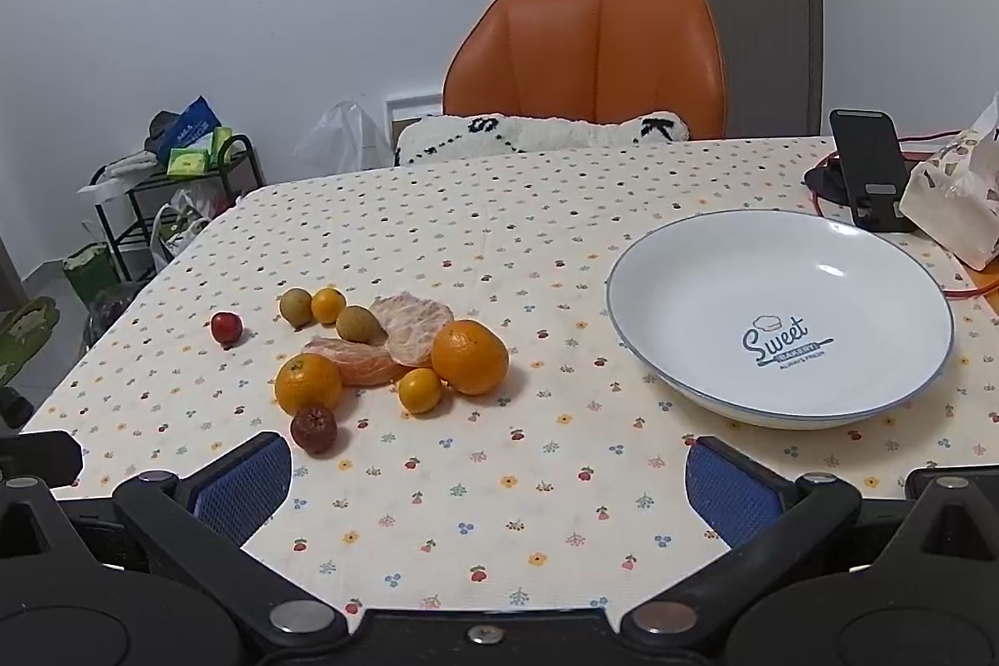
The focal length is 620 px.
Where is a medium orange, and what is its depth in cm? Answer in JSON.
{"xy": [469, 355], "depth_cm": 32.7}
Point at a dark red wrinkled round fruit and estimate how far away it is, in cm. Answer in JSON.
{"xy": [312, 430], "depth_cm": 31.3}
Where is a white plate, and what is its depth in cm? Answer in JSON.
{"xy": [778, 317], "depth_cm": 35.1}
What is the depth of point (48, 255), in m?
2.357
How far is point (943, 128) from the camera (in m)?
1.004
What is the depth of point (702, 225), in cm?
40.0
